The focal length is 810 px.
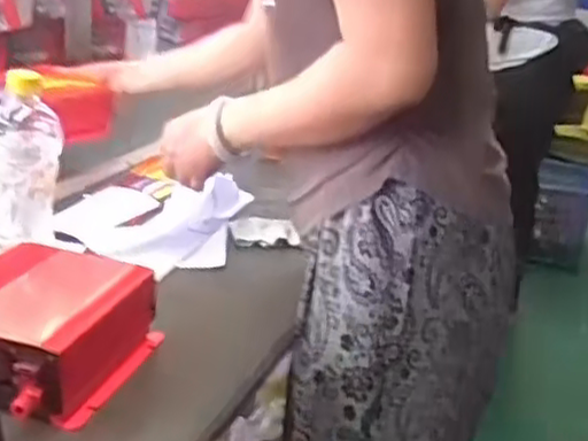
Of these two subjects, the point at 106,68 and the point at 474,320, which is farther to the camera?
the point at 106,68

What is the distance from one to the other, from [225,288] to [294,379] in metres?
0.117

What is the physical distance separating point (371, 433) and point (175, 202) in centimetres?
41.2

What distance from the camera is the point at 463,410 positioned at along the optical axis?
79.6 centimetres

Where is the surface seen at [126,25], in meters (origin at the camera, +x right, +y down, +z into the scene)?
(-0.349, -0.407, 1.696)

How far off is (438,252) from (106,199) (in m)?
0.447

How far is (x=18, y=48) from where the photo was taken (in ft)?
5.319

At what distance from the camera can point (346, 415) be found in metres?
0.752

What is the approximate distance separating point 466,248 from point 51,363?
38.6 cm

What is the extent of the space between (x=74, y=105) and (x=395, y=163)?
52.4cm

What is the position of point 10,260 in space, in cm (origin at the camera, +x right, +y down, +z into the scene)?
(-26.0, 3.6, 74.7)

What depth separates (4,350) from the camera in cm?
58.6

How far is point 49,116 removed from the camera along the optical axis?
2.424 feet

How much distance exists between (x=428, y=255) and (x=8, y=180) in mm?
392

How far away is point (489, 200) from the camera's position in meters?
0.866

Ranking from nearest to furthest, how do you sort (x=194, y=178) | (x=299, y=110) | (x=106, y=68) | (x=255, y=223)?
1. (x=299, y=110)
2. (x=194, y=178)
3. (x=255, y=223)
4. (x=106, y=68)

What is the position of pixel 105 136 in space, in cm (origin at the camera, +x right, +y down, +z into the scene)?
(-26.6, -11.9, 114.5)

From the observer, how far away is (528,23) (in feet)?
6.019

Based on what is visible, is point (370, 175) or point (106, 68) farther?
point (106, 68)

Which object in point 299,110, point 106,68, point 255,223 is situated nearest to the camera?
point 299,110

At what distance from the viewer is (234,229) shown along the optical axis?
99.7 cm

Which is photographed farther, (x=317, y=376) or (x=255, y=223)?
(x=255, y=223)

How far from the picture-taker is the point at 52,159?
75.2 cm
